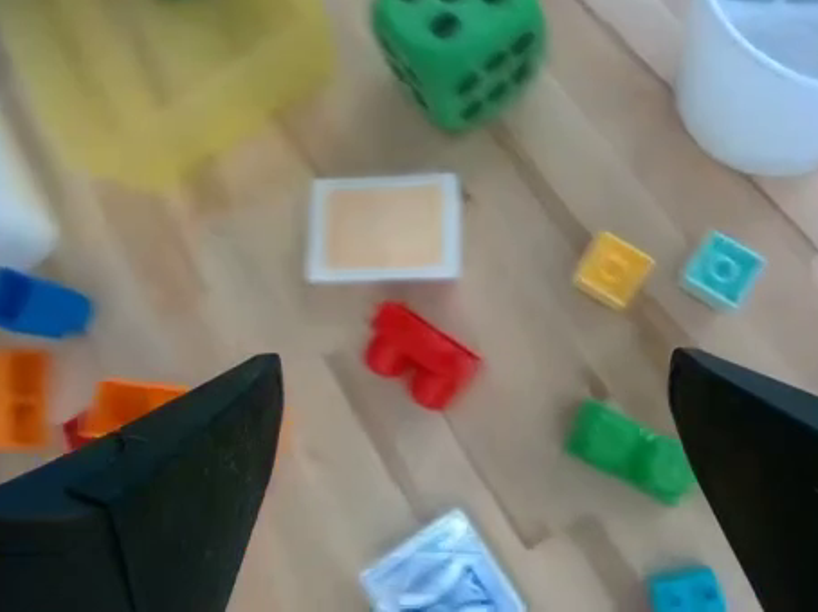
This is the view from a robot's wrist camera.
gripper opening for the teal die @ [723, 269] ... 3.4 centimetres.
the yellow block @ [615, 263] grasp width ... 3.3 centimetres.
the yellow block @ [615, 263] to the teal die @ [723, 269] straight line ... 5.7 centimetres.
